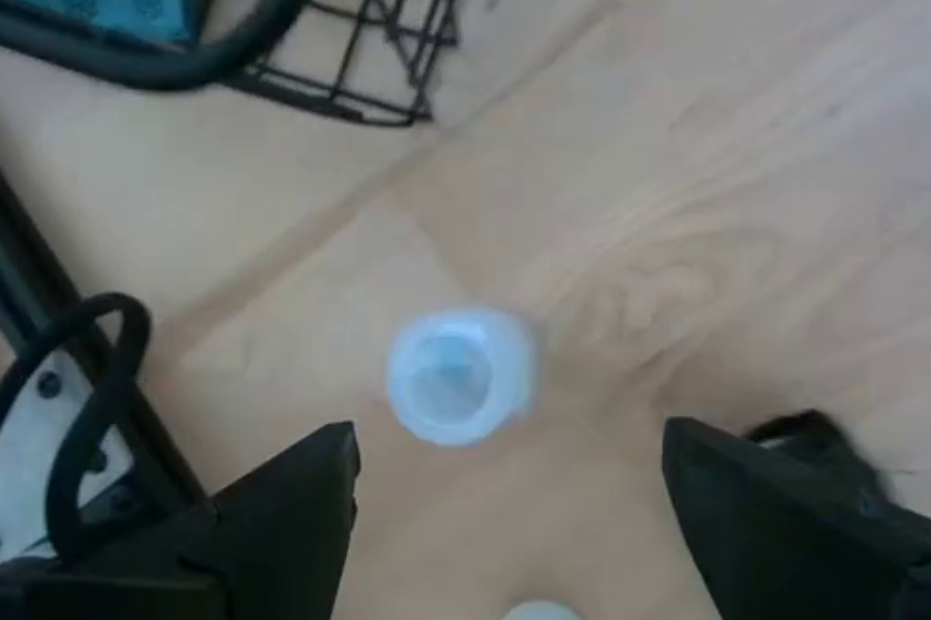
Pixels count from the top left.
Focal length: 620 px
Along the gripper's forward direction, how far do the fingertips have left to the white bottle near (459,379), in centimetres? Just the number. 4.1
